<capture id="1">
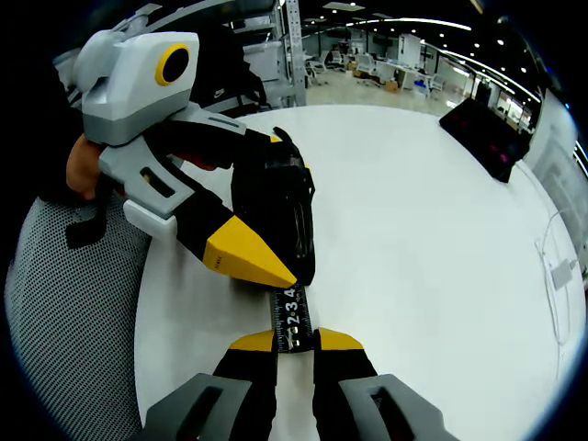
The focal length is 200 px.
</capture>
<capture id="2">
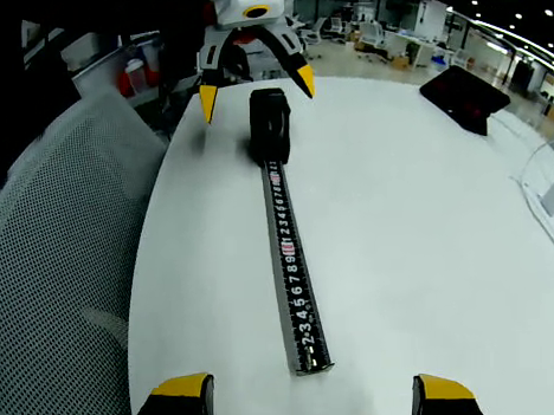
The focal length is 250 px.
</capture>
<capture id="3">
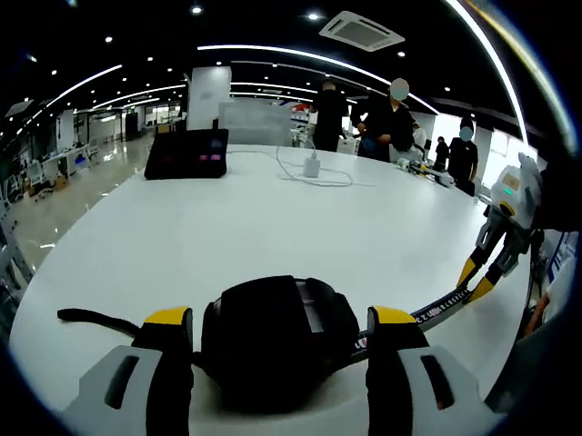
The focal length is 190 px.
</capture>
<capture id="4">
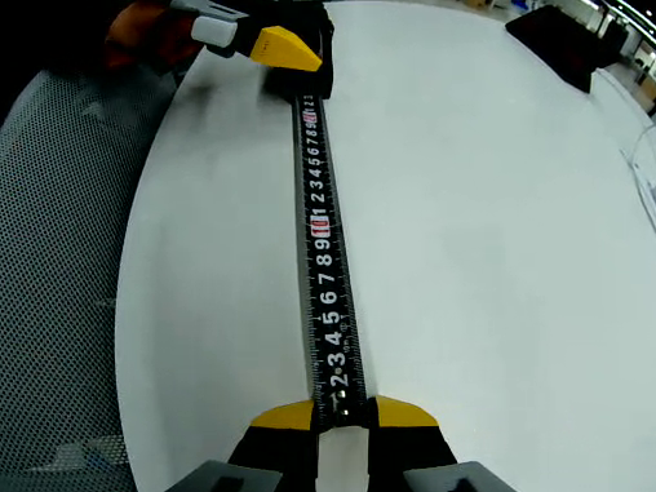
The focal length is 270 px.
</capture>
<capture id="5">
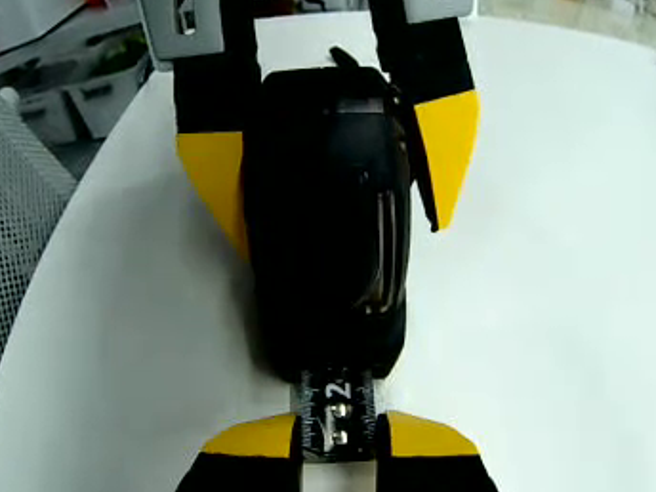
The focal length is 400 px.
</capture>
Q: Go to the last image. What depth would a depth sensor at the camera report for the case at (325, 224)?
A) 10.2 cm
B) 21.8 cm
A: A)
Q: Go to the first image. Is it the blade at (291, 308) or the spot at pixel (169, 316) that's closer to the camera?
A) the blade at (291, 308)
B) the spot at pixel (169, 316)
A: A)
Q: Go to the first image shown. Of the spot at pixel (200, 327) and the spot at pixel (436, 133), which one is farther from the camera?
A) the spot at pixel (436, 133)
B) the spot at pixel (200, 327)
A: A)
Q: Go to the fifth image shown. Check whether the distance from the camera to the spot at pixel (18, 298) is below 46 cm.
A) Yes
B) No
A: A)
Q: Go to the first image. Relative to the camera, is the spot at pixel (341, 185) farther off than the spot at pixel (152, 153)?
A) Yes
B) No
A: A)
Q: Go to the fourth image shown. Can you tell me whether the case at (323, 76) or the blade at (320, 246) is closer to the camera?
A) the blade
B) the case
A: A)
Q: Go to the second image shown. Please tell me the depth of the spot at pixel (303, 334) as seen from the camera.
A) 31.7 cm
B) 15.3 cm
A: B)
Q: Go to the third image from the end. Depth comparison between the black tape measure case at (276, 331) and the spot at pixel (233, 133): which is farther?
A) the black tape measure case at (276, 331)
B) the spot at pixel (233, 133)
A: B)
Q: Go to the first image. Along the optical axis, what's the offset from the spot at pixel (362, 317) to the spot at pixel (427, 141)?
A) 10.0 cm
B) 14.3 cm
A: B)
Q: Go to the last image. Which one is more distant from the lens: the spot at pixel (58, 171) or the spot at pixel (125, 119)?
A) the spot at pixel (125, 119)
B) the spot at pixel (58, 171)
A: A)
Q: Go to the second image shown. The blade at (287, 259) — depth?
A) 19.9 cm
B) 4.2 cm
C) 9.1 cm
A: A)
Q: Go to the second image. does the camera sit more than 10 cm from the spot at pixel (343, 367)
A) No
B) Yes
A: B)
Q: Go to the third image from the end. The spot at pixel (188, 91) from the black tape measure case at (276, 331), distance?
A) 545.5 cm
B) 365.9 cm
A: A)
